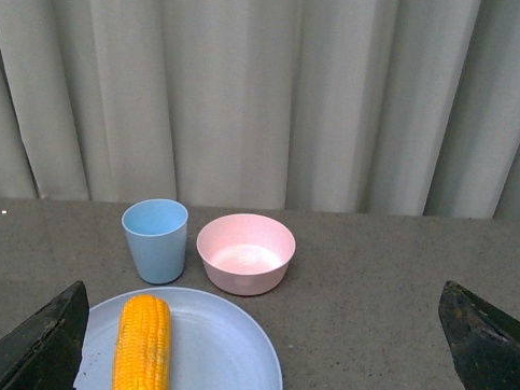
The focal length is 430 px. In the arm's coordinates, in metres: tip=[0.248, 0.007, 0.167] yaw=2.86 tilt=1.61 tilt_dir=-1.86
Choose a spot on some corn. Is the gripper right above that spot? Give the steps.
Corn: at (142, 368)
Where the gripper would land: below the image
Gap right in the image ≈ -0.081 m
Gap up in the image ≈ 0.176 m
Image right, in the arm's axes = (cos(yaw), sin(yaw)) = (cos(2.86), sin(2.86)) = (-0.961, 0.278)
Image up, in the arm's axes = (-sin(yaw), cos(yaw)) = (-0.278, -0.961)
Move = gap right * image right + gap up * image up = -0.081 * (-0.961, 0.278) + 0.176 * (-0.278, -0.961) = (0.029, -0.192) m
New position = tip + move = (0.248, 0.007) + (0.029, -0.192) = (0.277, -0.185) m
Length of the move = sqrt(0.029^2 + (-0.192)^2) = 0.194 m
Lined up (within 0.02 m)? 0.194 >= 0.02, so no
